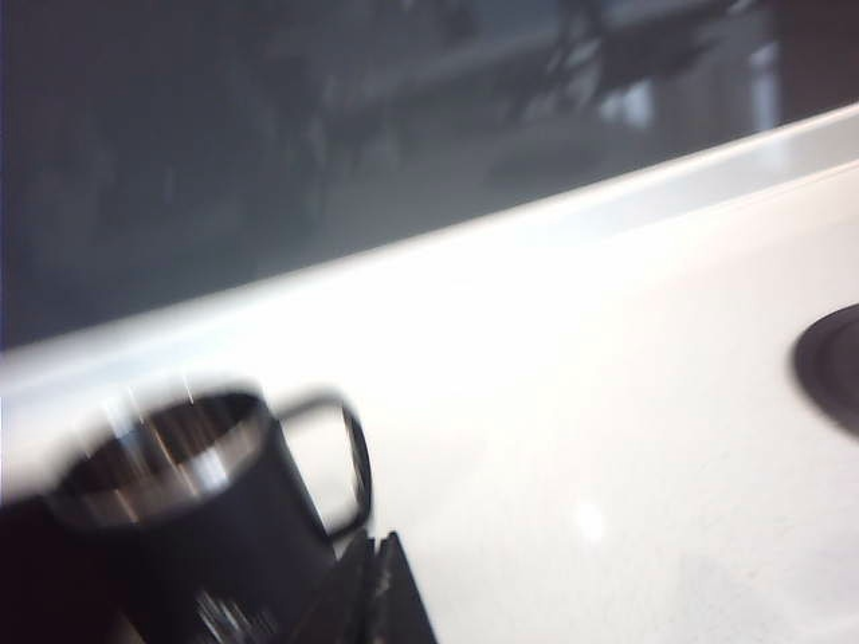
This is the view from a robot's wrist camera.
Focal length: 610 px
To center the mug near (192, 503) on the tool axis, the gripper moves 0.067 metres to the left and 0.064 metres down.
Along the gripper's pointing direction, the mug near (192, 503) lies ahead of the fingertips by 0.067 metres.
